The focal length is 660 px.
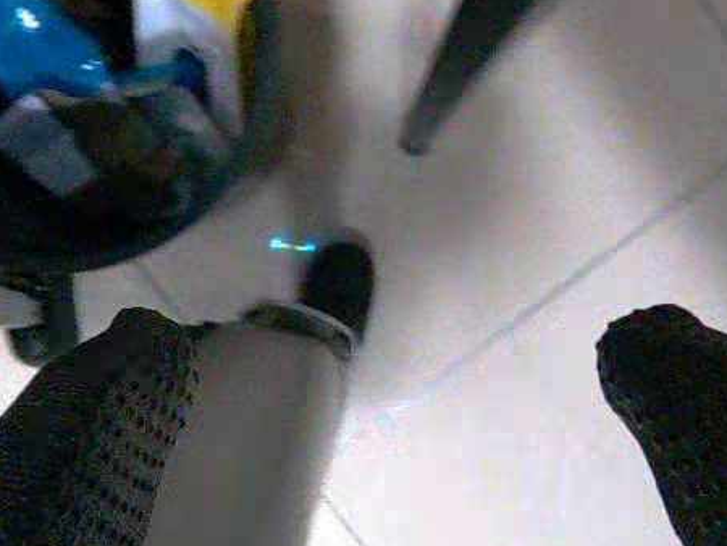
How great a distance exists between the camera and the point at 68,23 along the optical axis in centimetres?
45.7

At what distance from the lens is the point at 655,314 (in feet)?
0.320

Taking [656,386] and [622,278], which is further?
[622,278]

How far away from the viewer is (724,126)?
1.826 ft

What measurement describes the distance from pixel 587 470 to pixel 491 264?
0.208m

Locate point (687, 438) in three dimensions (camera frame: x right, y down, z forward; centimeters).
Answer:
(4.1, 2.1, 8.3)

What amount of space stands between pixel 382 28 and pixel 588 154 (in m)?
0.205

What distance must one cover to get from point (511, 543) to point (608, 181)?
1.116 feet

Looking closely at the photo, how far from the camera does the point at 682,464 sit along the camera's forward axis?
8.4 cm

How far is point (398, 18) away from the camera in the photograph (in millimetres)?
536

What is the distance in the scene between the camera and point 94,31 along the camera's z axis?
19.73 inches

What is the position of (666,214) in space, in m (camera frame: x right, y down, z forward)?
(0.262, -0.051, 0.566)

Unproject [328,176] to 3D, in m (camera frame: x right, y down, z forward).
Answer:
(-0.030, -0.083, 0.563)

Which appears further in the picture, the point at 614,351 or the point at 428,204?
the point at 428,204

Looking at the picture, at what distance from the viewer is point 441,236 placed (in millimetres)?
572

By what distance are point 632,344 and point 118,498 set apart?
73 millimetres

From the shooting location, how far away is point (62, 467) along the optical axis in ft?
0.210

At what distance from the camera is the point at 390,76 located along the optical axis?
21.46 inches

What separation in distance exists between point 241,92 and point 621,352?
0.441 m

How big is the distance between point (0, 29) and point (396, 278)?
351mm
